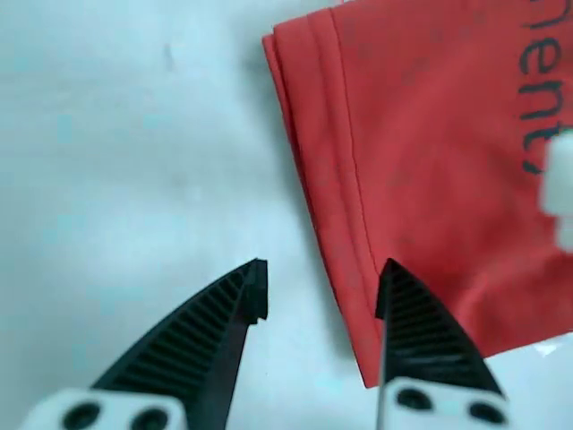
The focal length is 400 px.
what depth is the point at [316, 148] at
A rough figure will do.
~14 cm
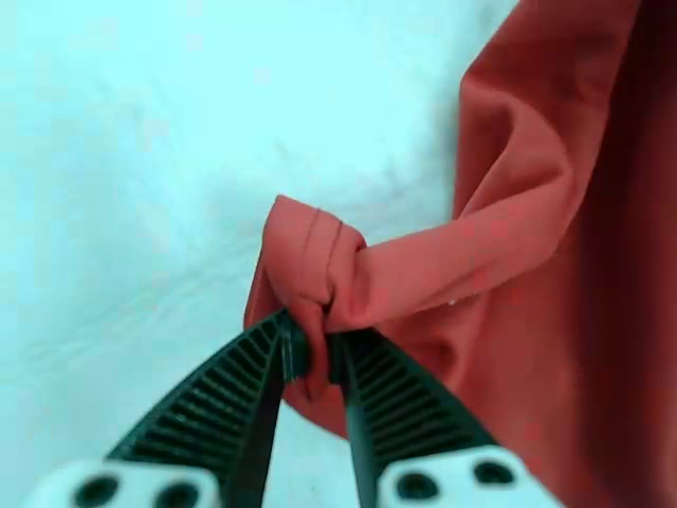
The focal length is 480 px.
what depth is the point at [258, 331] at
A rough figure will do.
~12 cm
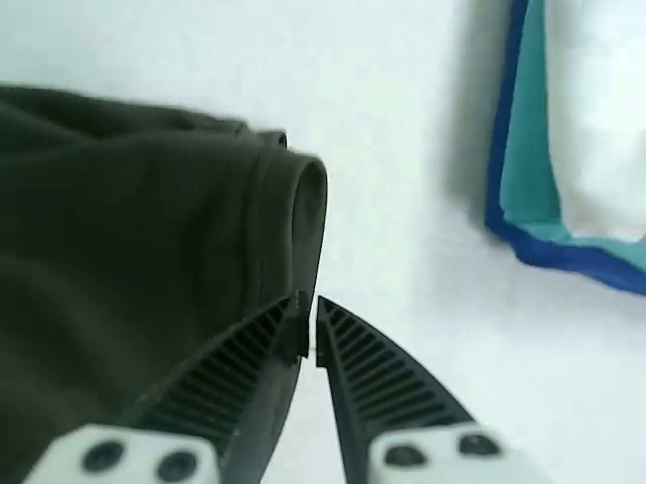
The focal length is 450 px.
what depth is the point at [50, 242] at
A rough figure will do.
~18 cm
